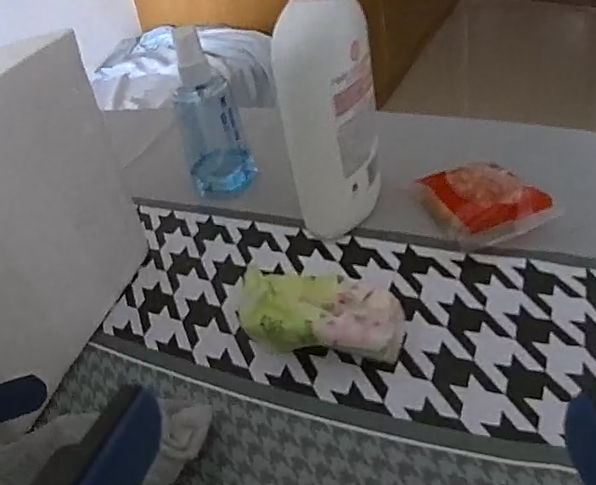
The distance from the camera to the spot at (x=165, y=12) exceeds that to the spot at (x=53, y=368) by 122.6 cm.
From where the picture was taken, the spot at (x=528, y=50) is about 236.4 cm away.
The spot at (x=307, y=80) has a depth from the camera of 26.0 cm.
